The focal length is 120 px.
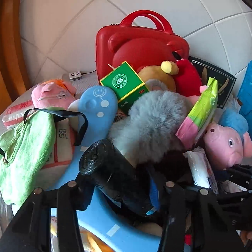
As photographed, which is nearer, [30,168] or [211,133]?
[30,168]

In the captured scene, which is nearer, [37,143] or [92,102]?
[37,143]

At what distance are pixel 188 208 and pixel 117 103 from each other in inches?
5.55

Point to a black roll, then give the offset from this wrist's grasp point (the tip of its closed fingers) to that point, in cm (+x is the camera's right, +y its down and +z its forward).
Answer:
(112, 170), offset (-0.3, -0.8, -4.7)

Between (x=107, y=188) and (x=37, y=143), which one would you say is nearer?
(x=107, y=188)

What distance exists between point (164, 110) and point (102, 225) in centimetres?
13.6

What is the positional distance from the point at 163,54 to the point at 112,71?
20.6 centimetres

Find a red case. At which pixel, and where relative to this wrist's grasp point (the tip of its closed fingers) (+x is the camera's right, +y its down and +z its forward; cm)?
[139, 48], offset (4.6, -24.4, 13.5)

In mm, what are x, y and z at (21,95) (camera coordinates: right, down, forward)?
(-503, -157, 397)

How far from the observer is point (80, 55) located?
0.481 m

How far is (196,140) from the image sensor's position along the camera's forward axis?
0.144 metres

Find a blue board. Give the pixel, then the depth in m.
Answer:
[97, 108], 0.143 m

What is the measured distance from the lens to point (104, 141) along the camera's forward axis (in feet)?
0.298

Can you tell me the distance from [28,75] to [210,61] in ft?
3.501

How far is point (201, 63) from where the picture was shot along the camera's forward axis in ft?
1.019

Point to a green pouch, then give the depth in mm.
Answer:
(23,151), 104 mm

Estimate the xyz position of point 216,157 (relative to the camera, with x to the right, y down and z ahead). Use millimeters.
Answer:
(163, 53, 161)

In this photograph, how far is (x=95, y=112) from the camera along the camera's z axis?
0.466 ft

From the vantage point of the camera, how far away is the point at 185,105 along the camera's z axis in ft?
0.428

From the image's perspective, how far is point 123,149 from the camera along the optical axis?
0.116 m

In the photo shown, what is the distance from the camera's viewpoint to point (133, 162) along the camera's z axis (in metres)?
0.113
